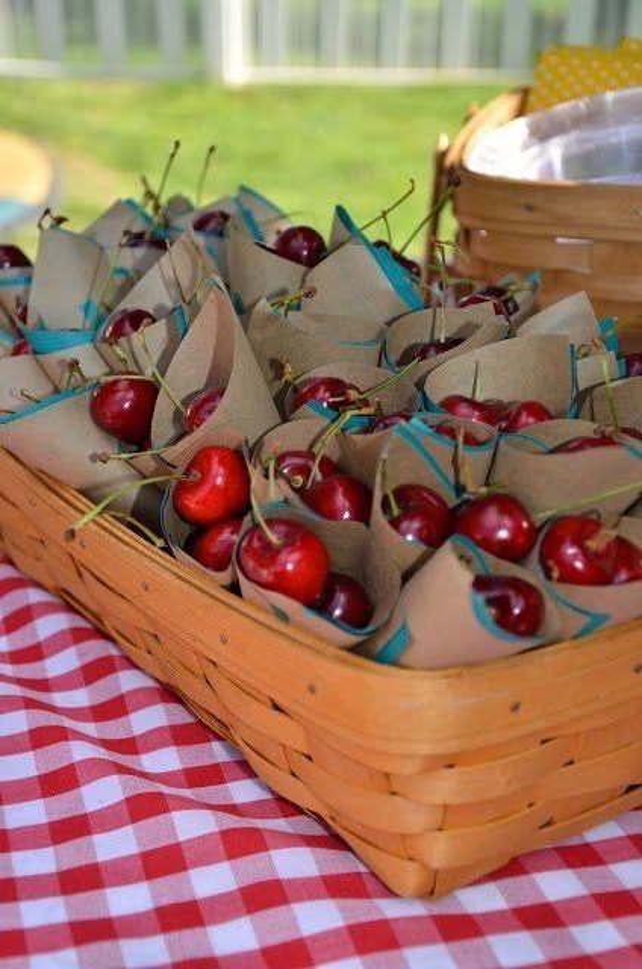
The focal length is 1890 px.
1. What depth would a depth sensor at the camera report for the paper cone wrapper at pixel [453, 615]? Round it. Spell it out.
fifty-two centimetres
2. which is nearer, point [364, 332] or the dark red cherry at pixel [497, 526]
the dark red cherry at pixel [497, 526]
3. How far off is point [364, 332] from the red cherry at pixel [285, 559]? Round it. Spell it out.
seventeen centimetres
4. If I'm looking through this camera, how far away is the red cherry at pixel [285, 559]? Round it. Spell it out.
fifty-six centimetres
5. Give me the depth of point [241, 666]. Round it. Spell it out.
fifty-seven centimetres
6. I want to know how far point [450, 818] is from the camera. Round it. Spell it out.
fifty-five centimetres
